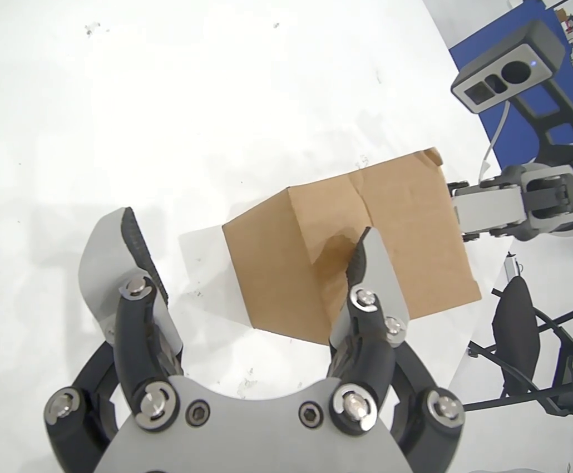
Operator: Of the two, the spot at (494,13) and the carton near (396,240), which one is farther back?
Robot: the spot at (494,13)
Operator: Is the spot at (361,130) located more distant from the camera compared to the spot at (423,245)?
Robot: yes
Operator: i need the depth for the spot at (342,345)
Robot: 3.6 inches
